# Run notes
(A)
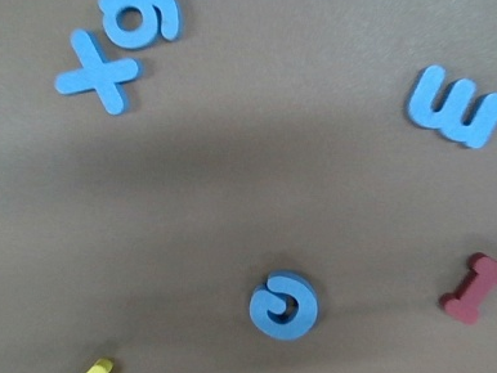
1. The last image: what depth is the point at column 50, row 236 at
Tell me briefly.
Roughly 251 millimetres from the viewpoint.
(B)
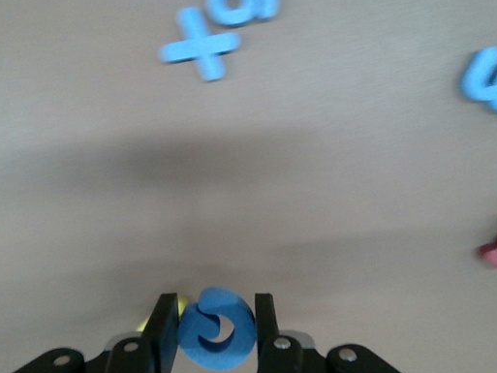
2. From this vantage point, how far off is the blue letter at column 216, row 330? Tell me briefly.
Estimated at 154 millimetres.
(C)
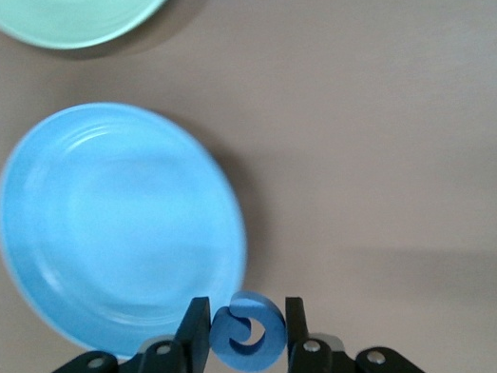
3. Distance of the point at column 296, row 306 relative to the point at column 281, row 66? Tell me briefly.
roughly 170 millimetres
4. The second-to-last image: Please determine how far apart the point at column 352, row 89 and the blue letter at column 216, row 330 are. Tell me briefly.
Best guess: 137 millimetres.
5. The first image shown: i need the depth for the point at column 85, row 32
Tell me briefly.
Its depth is about 224 millimetres.
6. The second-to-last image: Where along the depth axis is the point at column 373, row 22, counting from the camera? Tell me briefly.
191 millimetres.
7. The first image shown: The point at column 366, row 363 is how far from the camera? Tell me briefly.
About 241 millimetres.
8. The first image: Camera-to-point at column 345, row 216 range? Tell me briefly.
Somewhere near 230 millimetres.
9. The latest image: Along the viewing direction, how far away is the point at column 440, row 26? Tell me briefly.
About 226 millimetres from the camera.
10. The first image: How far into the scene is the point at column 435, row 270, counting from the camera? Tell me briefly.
Close to 228 millimetres.
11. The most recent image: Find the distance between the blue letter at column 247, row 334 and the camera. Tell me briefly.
Roughly 143 millimetres.
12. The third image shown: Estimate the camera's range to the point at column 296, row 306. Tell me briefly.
It's about 146 millimetres away.
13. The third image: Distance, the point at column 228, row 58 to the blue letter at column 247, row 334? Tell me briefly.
I'd say 190 millimetres.
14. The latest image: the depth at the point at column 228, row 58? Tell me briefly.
Its depth is about 261 millimetres.
